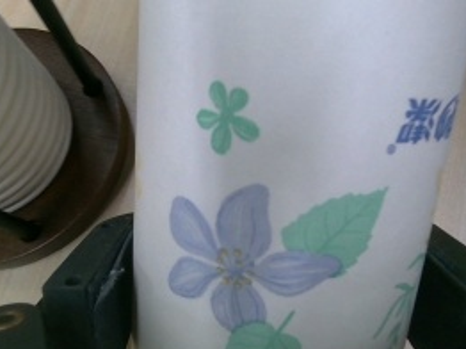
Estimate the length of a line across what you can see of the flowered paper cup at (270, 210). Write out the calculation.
Physical size ≈ 4.5 cm
Opposite edges: (138, 205), (431, 217)
Apparent size = sqrt((431 - 138)^2 + (217 - 205)^2) = 293 px
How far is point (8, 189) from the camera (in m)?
0.136
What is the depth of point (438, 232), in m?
0.079
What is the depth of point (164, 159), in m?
0.055
